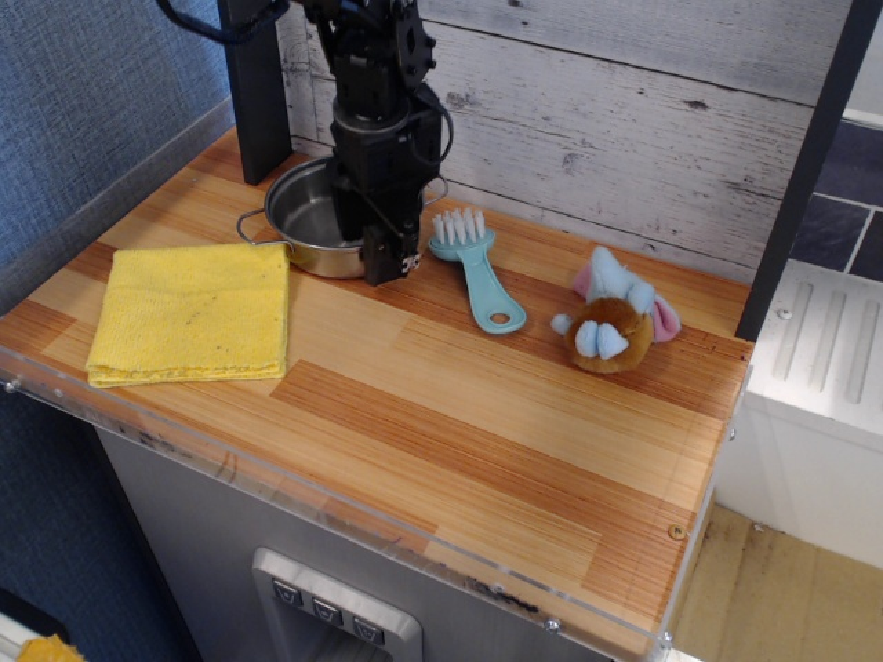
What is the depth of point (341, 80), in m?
0.406
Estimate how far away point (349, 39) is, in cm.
40.3
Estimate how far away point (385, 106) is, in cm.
40.9
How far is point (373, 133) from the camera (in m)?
0.415
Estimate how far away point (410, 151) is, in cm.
44.3
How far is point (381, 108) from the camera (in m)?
0.410
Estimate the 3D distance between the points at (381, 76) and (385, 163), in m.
0.056
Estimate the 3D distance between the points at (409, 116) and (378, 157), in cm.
2.7
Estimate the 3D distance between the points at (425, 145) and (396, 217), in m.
0.042
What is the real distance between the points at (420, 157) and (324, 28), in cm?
8.7
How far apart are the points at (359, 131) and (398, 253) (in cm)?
7.0
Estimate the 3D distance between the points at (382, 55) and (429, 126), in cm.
5.1
